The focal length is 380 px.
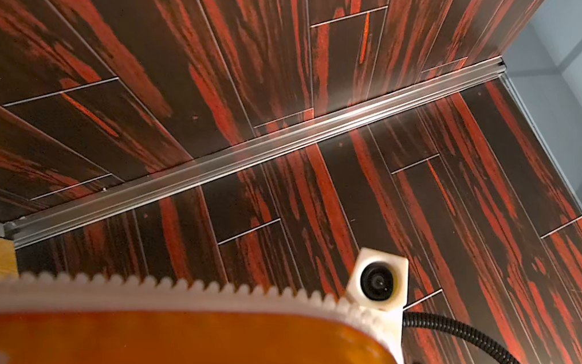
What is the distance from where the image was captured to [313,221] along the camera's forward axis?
73.1 cm

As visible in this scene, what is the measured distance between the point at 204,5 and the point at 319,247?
425 mm

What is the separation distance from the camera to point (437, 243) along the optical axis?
2.260ft

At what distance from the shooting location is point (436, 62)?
0.705 m

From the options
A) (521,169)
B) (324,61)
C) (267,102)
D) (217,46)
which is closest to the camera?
(217,46)

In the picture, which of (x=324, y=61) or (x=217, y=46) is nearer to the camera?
(x=217, y=46)

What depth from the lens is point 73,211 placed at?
0.754 meters

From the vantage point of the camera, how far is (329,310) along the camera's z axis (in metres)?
0.090

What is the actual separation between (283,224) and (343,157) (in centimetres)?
16.7

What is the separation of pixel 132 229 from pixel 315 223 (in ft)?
1.018

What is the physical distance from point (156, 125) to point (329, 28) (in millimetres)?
281

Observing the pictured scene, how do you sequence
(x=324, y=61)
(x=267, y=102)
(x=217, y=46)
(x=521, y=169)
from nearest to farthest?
(x=217, y=46) → (x=324, y=61) → (x=267, y=102) → (x=521, y=169)

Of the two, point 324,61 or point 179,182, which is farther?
point 179,182

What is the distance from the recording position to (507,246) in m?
0.670

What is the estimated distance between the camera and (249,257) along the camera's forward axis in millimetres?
722

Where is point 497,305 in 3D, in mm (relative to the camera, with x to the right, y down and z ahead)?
(375, 213, 643)

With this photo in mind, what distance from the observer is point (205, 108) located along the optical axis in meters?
0.611

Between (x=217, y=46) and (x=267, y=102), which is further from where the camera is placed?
(x=267, y=102)

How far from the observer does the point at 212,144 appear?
2.367 ft

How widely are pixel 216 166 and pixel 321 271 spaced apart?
10.34 inches

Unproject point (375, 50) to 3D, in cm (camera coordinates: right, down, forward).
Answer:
(13.8, -19.8, 60.2)

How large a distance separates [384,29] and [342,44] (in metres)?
0.067

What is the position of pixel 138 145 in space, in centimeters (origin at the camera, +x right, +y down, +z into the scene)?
(-21.5, -5.3, 65.4)
